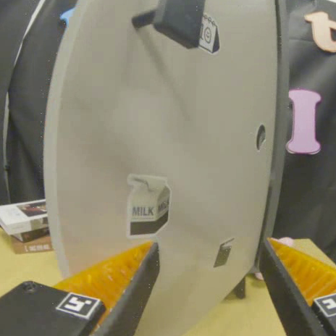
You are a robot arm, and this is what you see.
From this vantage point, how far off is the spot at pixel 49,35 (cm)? 87.4
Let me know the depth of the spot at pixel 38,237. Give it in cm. 62.4
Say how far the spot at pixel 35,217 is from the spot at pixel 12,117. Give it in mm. 662
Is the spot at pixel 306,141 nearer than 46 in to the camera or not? Yes
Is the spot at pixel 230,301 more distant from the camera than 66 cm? No
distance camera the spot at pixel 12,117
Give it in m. 0.942
